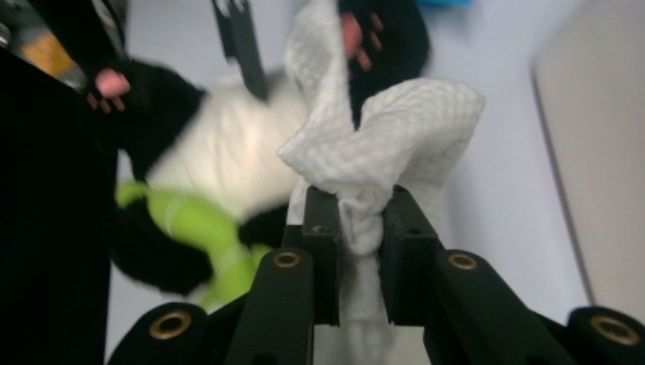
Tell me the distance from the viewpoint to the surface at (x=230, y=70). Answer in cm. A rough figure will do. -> 27 cm or so.
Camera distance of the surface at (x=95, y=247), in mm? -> Its depth is about 297 mm.
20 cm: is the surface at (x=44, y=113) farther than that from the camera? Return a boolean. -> true
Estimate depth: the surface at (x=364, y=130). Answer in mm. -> I'd estimate 87 mm.
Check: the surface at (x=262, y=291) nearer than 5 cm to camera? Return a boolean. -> false
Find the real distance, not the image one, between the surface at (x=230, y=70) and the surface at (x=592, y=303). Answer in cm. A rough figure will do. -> I get 31 cm.
